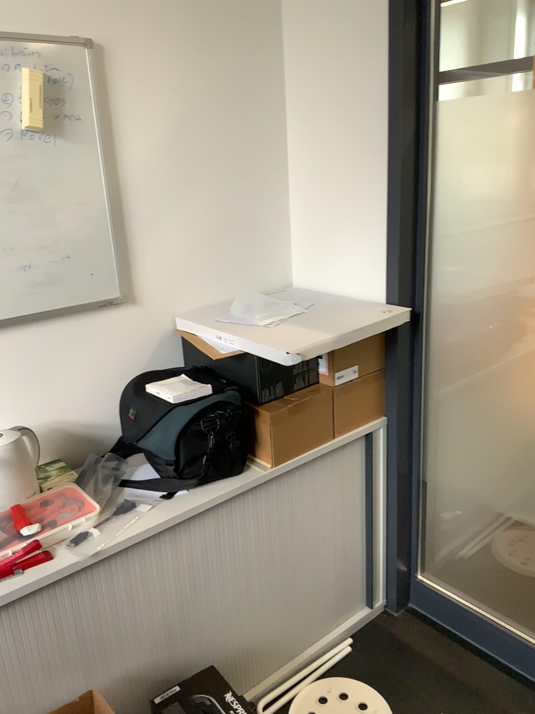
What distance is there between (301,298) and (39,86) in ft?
3.16

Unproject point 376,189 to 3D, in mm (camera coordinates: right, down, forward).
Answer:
(336, -487, 1812)

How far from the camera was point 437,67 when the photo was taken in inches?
84.8

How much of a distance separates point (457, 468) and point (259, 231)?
1.36 metres

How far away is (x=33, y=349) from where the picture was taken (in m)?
1.62

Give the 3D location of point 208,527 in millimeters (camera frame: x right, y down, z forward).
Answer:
(-156, 484, 1615)

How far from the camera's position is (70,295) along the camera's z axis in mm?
1651

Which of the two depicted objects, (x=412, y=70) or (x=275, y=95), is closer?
(x=412, y=70)

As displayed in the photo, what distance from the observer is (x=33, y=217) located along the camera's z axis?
1.54 metres

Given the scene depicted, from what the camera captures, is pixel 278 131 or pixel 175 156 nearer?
pixel 175 156

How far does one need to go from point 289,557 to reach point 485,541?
114cm

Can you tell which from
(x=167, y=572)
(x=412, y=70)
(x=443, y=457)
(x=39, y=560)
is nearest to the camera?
(x=39, y=560)

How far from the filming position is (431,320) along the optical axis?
2002 millimetres

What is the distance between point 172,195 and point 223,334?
1.58ft

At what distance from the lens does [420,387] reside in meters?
1.98

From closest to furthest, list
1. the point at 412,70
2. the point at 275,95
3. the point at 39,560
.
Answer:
the point at 39,560 → the point at 412,70 → the point at 275,95

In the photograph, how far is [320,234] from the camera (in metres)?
2.04

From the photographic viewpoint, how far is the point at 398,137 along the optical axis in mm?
1702

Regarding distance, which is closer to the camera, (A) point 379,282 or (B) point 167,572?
(B) point 167,572

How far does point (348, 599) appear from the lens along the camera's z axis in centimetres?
209

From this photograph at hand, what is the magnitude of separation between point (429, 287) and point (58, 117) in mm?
1181

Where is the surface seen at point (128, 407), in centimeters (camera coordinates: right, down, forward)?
(-37, 16, 161)

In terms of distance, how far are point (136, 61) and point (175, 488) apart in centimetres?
118
